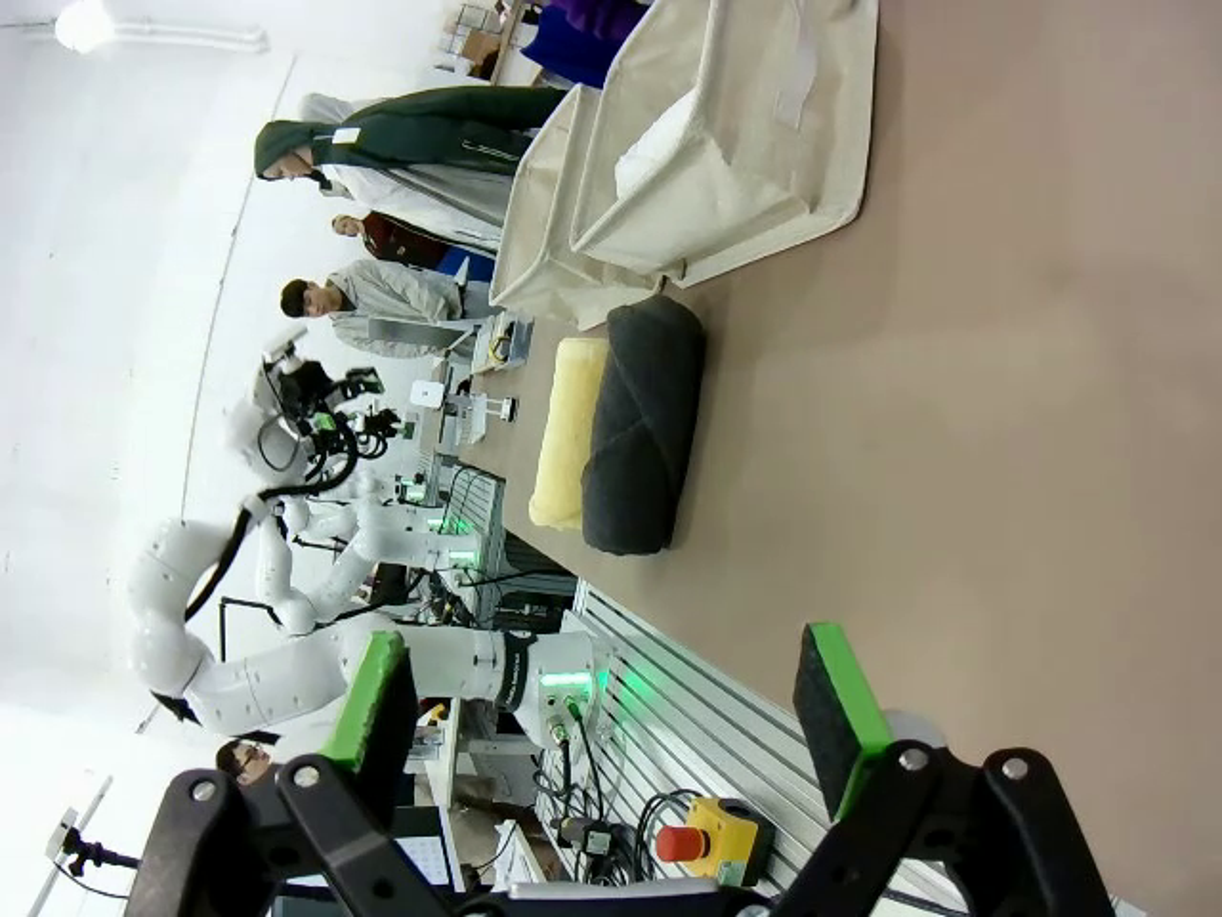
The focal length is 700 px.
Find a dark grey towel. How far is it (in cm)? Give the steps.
Location: (646, 405)
Opposite edges: (622, 552), (663, 296)
Size in pixels = sqrt((663 - 622)^2 + (552 - 296)^2) = 259 px
Real size: about 21.7 cm
Depth = focal length * real size / size in pixels = 700 * 21.7 / 259 = 58.6 cm
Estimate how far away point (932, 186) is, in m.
0.36
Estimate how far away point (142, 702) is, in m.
4.10
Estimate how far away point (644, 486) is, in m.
0.57
